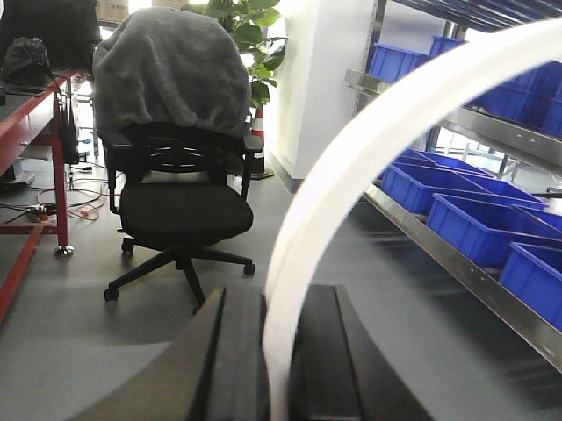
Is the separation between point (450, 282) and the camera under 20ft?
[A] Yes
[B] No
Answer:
[A] Yes
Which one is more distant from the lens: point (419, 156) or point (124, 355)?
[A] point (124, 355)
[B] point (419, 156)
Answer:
[B] point (419, 156)
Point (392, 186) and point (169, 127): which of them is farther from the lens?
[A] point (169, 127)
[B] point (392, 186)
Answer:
[B] point (392, 186)
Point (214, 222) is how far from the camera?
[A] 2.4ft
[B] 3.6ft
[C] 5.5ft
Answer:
[C] 5.5ft
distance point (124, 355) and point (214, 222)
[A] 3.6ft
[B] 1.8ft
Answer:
[B] 1.8ft
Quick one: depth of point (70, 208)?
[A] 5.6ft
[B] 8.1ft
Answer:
[B] 8.1ft
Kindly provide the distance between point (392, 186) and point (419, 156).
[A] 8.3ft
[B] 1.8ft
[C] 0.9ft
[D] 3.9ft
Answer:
[B] 1.8ft
